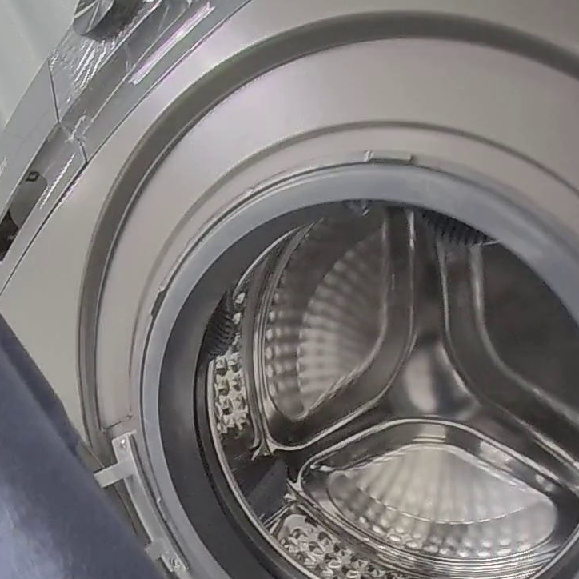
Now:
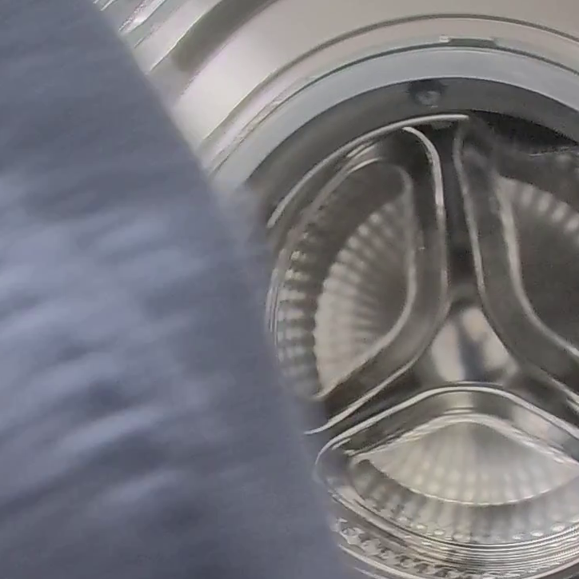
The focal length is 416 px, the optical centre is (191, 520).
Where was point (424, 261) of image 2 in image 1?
[395, 298]
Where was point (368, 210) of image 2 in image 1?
[342, 249]
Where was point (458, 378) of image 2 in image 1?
[426, 407]
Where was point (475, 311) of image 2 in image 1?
[441, 347]
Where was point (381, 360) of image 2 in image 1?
[355, 386]
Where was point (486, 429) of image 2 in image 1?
[449, 456]
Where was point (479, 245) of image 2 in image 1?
[447, 287]
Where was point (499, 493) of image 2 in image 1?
[461, 513]
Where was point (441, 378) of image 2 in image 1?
[411, 405]
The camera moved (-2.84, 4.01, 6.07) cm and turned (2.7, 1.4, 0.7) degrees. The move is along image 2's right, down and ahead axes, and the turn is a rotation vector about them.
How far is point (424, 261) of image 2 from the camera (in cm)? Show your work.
Same point in image 1: (395, 298)
Lens distortion: too large to triangulate
Depth ~ 34.9 cm
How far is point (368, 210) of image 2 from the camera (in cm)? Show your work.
Same point in image 1: (342, 249)
Lens distortion: too large to triangulate
Depth ~ 37.6 cm
